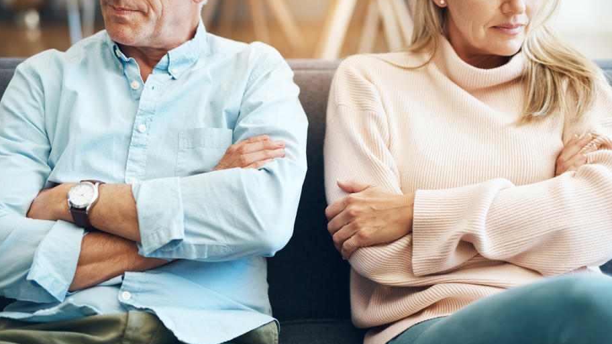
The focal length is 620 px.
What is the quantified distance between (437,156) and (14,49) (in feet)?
13.2

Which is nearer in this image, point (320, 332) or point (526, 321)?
point (526, 321)

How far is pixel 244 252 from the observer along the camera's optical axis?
1.22 meters

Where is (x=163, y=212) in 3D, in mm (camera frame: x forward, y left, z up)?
(1185, 274, -77)

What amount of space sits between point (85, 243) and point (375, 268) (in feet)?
1.95

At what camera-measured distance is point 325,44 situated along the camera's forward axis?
314cm

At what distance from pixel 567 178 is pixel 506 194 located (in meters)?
0.14

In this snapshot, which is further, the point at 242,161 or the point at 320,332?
the point at 320,332

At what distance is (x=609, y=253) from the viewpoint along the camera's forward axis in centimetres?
125

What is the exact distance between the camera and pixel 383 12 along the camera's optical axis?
3723 mm

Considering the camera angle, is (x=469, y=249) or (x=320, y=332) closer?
(x=469, y=249)

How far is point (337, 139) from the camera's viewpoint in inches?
58.1

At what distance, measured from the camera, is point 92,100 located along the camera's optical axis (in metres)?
1.41

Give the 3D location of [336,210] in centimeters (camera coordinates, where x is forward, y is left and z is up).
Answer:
(139, -7, -9)

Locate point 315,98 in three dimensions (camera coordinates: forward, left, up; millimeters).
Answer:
(1715, -25, 203)

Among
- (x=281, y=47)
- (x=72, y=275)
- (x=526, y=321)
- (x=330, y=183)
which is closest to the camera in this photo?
(x=526, y=321)

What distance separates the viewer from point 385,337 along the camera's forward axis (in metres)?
1.29

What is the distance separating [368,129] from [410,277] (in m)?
0.36

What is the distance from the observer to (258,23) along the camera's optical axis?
4.97 metres

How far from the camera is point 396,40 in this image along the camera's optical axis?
3.49 m

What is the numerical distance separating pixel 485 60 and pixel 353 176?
518mm

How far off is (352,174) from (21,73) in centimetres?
80

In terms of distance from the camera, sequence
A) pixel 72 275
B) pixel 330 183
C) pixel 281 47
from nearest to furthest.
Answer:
1. pixel 72 275
2. pixel 330 183
3. pixel 281 47
